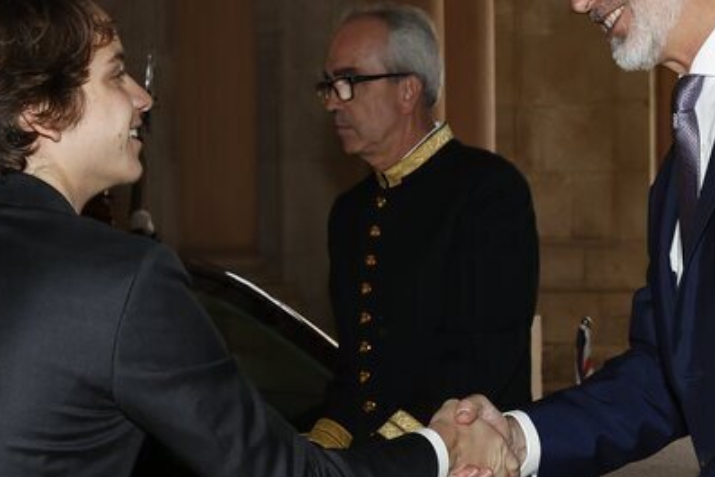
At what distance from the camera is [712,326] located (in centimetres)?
283

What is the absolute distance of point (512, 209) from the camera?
447cm

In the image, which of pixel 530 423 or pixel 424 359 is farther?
pixel 424 359

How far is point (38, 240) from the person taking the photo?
2.49 metres

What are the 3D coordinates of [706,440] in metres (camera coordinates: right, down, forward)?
(0.49, 0.28, 2.86)

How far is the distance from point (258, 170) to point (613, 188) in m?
7.34

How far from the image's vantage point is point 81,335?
7.96 feet

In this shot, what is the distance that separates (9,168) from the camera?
2.61 meters

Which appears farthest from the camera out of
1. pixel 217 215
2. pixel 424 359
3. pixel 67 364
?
pixel 217 215

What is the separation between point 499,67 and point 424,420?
1487cm

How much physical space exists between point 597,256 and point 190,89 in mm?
7774

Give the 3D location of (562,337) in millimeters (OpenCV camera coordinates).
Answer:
(1872, 903, 18532)

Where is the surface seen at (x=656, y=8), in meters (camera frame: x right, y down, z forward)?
(0.44, -0.34, 3.04)

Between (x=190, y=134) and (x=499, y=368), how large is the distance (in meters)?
7.28

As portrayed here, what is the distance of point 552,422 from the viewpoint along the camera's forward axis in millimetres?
3383

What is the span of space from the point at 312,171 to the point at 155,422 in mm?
8990

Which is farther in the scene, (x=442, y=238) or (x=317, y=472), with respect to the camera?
(x=442, y=238)

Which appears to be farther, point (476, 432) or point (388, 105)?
point (388, 105)

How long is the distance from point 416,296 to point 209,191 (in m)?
7.15

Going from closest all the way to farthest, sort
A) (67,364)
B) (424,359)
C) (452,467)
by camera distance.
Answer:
(67,364) → (452,467) → (424,359)

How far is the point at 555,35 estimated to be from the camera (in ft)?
61.1

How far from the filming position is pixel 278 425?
2.68 metres

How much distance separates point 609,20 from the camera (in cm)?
310
